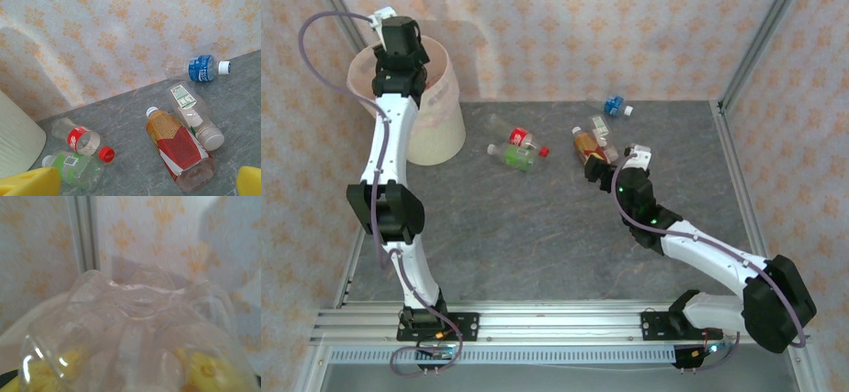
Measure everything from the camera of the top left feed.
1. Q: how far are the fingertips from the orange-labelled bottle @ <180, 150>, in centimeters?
18.4
